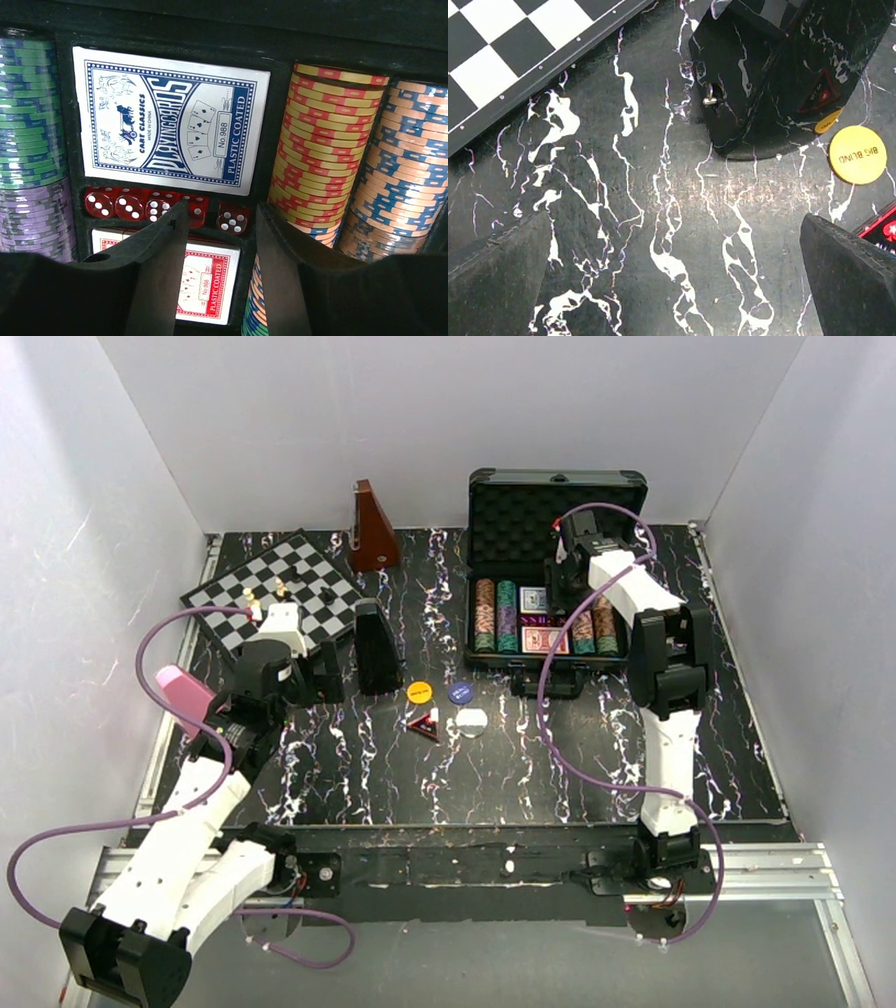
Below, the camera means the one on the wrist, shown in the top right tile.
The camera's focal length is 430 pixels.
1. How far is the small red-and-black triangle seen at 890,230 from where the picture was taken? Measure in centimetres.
33.0 cm.
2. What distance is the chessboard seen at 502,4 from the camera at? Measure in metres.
0.328 m.
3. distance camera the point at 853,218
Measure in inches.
13.3 in.
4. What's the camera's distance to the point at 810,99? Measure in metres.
0.265 m.
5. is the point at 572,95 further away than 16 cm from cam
Yes.
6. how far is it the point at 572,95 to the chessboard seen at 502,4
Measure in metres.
0.084 m.
